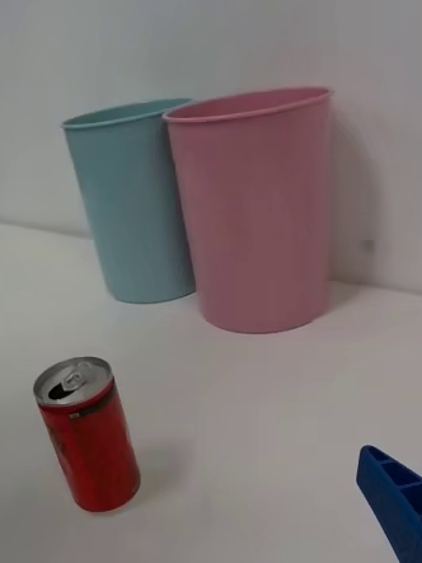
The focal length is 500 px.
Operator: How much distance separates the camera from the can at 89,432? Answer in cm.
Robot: Approximately 30.4 centimeters.
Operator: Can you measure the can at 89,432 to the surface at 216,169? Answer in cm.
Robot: Approximately 26.6 centimeters.
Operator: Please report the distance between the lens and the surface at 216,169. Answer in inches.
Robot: Approximately 18.3 inches.
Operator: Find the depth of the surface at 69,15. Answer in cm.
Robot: Approximately 72.2 centimeters.
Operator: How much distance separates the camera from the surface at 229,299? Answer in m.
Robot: Approximately 0.527 meters.
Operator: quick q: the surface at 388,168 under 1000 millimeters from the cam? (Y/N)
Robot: Y.
